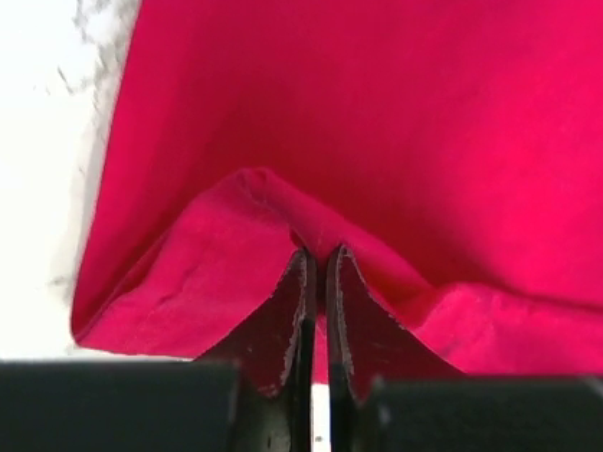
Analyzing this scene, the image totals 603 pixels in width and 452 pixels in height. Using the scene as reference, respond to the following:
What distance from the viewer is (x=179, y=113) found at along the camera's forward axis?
0.604 ft

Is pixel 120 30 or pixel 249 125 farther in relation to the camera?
pixel 249 125

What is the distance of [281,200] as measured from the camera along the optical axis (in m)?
0.201

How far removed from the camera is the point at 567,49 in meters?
0.196

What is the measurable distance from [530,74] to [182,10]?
125 mm

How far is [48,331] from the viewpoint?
0.224 m

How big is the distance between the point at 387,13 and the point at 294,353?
0.133m

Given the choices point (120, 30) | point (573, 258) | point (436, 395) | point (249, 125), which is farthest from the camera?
point (573, 258)

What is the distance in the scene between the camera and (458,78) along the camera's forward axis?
7.74 inches

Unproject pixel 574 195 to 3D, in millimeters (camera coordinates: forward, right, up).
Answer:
(241, 120, 14)

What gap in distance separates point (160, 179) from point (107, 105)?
31mm

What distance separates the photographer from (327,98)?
0.193 metres

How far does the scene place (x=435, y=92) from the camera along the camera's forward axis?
0.651 feet

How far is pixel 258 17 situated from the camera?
0.172 metres

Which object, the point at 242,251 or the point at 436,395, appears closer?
the point at 436,395

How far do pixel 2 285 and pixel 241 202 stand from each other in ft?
0.299

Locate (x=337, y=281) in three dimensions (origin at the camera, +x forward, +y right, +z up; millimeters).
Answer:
(114, 7, -11)

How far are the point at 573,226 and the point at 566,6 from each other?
10.7 centimetres

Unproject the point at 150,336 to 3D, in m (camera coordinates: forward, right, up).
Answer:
(0.229, -0.060, -0.043)

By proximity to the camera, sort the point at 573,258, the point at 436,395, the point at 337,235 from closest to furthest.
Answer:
the point at 436,395, the point at 337,235, the point at 573,258

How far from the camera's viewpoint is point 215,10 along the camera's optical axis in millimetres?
168

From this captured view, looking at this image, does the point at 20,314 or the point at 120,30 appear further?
the point at 20,314

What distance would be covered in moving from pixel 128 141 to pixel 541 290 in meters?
0.201
